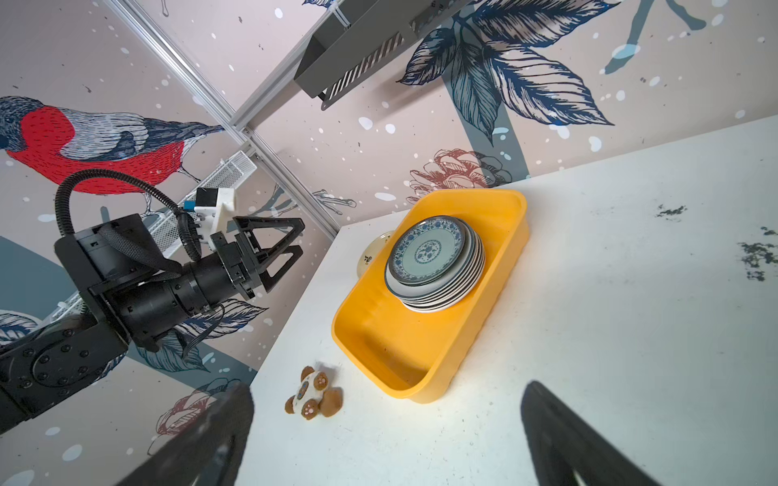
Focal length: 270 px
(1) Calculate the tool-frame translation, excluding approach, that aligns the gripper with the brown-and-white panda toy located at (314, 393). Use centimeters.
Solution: The gripper should go 12.4 centimeters to the left and 35.0 centimeters down.
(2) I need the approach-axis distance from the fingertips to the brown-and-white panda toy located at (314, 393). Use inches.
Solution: Approximately 9.8 inches.
